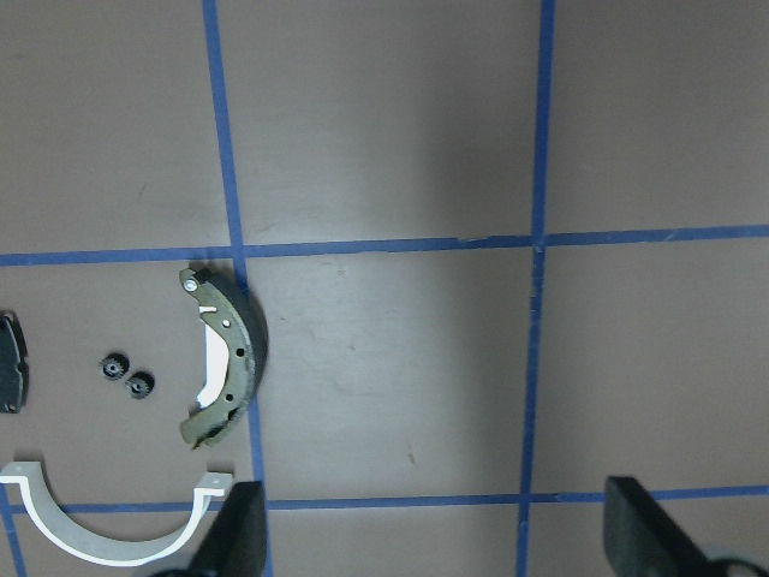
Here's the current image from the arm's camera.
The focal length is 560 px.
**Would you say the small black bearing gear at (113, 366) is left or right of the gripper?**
left

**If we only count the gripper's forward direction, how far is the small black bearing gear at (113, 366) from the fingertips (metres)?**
0.307 metres

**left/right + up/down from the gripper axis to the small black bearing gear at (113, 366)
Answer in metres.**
0.247 metres left, 0.041 metres down

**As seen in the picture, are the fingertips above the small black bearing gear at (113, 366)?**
no

